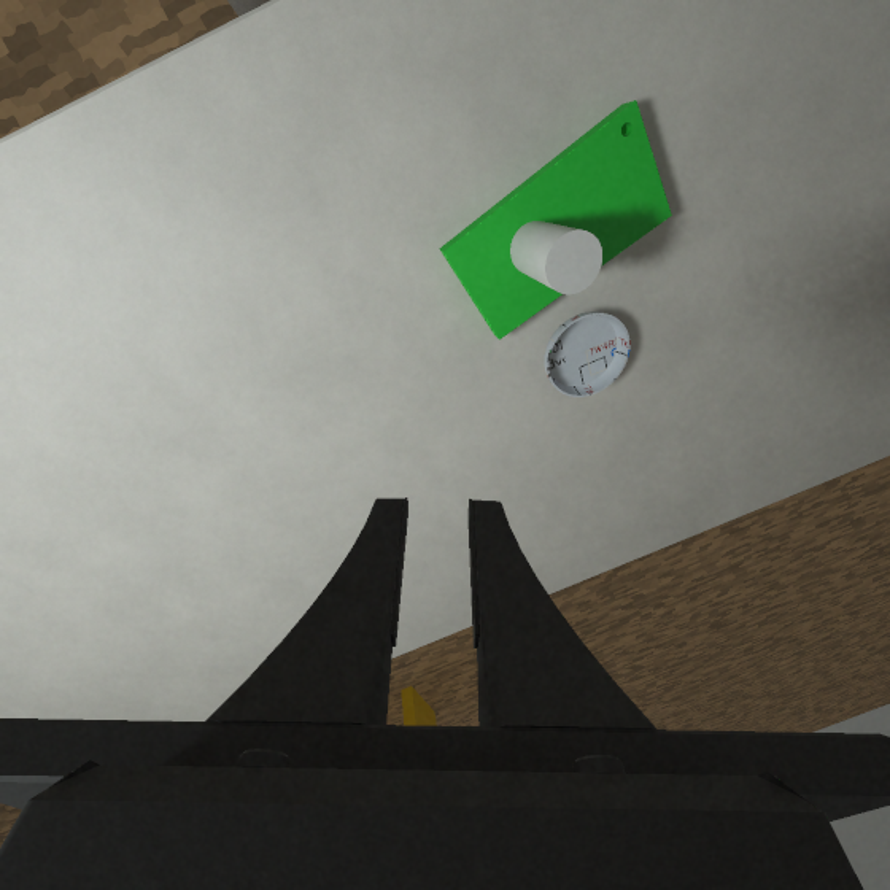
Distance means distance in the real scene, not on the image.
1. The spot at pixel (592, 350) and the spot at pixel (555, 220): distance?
0.10 meters
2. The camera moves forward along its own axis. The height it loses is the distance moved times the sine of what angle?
57 degrees
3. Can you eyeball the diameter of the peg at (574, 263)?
0.03 meters
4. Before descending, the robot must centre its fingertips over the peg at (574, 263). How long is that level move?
0.10 meters
